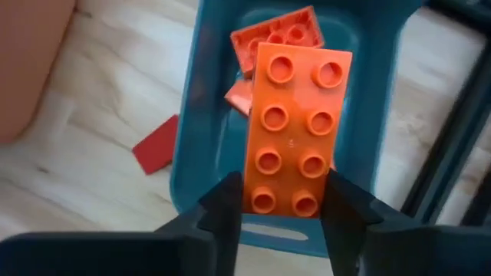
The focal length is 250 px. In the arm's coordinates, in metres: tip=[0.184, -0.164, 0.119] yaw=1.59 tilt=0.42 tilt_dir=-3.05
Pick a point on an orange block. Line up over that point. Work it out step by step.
Orange block: at (295, 122)
Going straight down, the gripper lands at: (271, 182)
Gap right in the picture ≈ 0.007 m
Gap up in the picture ≈ 0.024 m
Picture right, in the arm's axes = (cos(yaw), sin(yaw)) = (cos(1.59), sin(1.59)) = (-0.019, 1.000)
Picture up, in the arm's axes = (-sin(yaw), cos(yaw)) = (-1.000, -0.019)
Move = gap right × picture right + gap up × picture up = 0.007 × (-0.019, 1.000) + 0.024 × (-1.000, -0.019) = (-0.024, 0.007) m
Goal = tip + move = (0.184, -0.164) + (-0.024, 0.007) = (0.160, -0.157) m
Length of the move = √((-0.024)² + 0.007²) = 0.025 m
Lined up before moving (within 0.02 m)? 0.025 ≥ 0.02, so no
